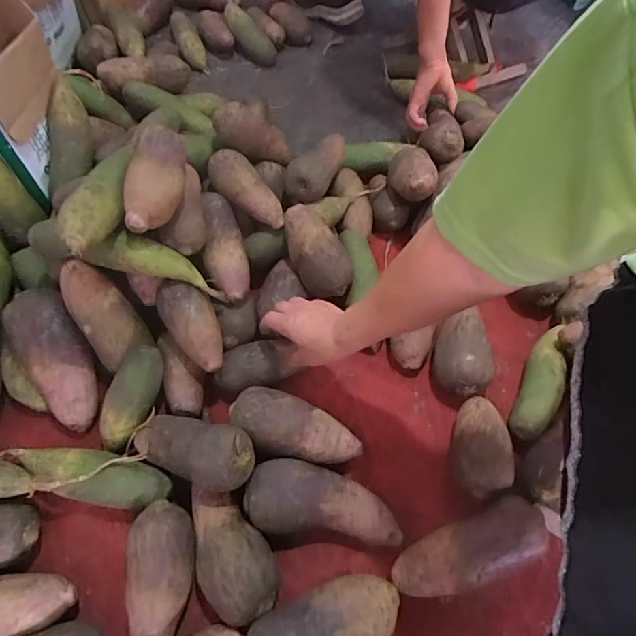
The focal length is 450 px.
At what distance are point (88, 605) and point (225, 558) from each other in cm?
18.9

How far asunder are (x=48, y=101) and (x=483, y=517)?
0.82 m

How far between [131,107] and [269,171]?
1.104 feet

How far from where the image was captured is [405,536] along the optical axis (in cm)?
53.1

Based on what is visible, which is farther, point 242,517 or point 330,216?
point 330,216

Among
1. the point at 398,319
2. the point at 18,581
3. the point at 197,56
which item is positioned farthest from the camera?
the point at 197,56

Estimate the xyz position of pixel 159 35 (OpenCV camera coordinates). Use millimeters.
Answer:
(-387, -687, 1103)

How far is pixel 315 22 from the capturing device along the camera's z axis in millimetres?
1145

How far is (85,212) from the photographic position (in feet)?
1.62

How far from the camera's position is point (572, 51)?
0.20 metres

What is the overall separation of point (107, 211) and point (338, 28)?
90.1 centimetres

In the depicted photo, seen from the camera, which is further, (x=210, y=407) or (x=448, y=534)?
(x=210, y=407)

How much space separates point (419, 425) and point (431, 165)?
0.39 meters

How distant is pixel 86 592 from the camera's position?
1.689 feet

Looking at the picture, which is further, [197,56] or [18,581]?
[197,56]

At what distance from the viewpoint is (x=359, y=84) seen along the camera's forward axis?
1016mm

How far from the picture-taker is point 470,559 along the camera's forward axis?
1.588 ft

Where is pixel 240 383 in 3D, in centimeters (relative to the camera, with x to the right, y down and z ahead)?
(-10.5, 8.8, 60.7)

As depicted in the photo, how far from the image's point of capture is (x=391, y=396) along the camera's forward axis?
63.1cm

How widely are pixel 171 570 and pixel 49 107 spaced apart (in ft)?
2.18

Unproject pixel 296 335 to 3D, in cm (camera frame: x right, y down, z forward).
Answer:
(-2.5, 2.0, 53.4)

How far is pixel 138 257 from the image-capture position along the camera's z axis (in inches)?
22.08

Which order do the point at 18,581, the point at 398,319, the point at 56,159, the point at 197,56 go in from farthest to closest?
1. the point at 197,56
2. the point at 56,159
3. the point at 18,581
4. the point at 398,319
